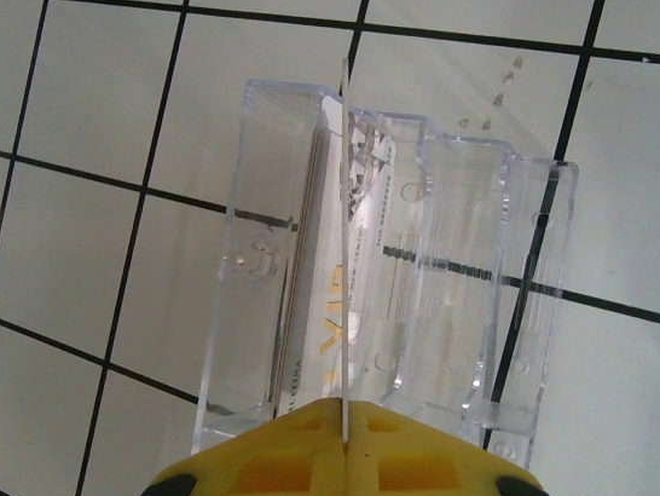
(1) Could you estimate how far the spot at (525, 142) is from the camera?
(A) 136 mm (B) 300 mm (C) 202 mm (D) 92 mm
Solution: C
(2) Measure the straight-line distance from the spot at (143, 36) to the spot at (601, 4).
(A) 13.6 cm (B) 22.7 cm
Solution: B
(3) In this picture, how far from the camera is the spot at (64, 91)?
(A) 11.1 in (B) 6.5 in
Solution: A
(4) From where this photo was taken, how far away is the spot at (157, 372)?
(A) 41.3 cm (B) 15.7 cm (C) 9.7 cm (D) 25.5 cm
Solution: D
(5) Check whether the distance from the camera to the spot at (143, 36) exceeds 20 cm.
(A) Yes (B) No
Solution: A
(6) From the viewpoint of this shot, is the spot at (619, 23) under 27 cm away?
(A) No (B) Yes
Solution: B
